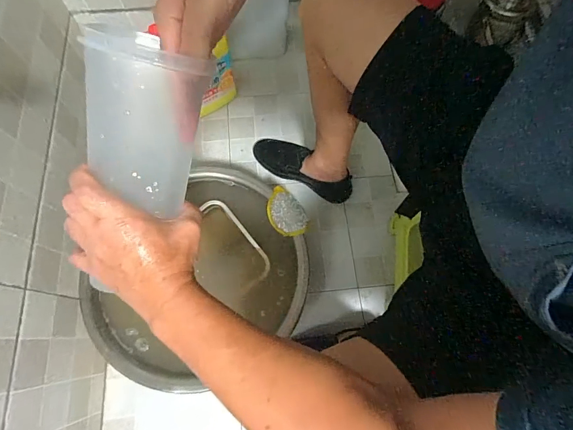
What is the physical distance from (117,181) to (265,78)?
0.81 metres

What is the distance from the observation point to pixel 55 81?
2.209 feet

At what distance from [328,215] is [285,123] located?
1.020 feet

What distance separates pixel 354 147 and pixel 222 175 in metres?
0.38

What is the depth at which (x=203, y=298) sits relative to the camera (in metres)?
0.31

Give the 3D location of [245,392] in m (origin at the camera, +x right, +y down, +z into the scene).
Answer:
(-0.032, 0.139, 0.266)

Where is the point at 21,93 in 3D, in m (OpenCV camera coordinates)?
(-0.445, -0.204, 0.567)

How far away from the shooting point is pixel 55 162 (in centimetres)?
64.3

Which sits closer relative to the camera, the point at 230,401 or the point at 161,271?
the point at 230,401

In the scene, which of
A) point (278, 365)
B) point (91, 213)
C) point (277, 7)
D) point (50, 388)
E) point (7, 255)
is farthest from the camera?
point (277, 7)

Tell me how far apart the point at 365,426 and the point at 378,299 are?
2.002 ft

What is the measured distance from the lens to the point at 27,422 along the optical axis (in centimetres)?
52.3

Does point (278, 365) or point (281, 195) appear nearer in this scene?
point (278, 365)

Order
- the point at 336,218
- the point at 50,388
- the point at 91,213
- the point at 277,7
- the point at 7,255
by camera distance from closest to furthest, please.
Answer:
the point at 91,213 → the point at 7,255 → the point at 50,388 → the point at 336,218 → the point at 277,7

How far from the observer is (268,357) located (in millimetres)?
272

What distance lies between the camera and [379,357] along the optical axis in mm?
370

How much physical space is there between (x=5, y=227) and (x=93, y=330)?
247 millimetres

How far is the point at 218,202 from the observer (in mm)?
746

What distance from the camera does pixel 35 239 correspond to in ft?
1.88

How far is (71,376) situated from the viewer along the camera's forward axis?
64.4cm

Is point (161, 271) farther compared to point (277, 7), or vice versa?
point (277, 7)

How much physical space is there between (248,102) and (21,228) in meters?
0.66

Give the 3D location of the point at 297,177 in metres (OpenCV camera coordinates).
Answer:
(0.030, -0.103, 0.924)
